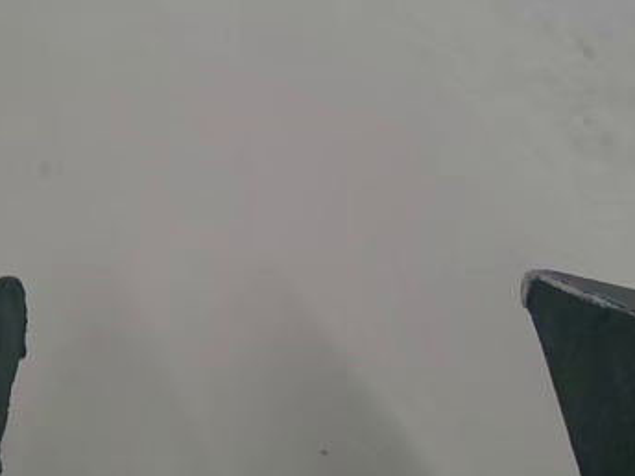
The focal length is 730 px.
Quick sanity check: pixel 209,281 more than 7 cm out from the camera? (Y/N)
Y.
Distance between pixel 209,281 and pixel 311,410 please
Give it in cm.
2.8 cm
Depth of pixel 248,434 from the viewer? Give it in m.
Roughly 0.114 m from the viewpoint.
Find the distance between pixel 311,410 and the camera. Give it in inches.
4.7 in or so.
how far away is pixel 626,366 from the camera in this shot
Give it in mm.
Looks like 82 mm.
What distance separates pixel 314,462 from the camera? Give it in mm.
Roughly 115 mm.
